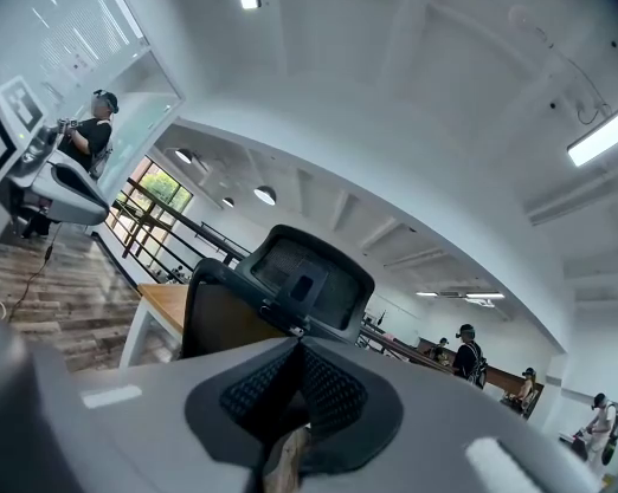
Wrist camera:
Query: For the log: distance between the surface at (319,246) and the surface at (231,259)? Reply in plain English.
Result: approx 147.6 cm
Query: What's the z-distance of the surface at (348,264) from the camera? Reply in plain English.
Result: That's 42.8 cm.
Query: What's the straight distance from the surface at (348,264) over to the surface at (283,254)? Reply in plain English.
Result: 16.0 cm
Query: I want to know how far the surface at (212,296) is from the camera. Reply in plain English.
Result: Depth: 38.5 cm.
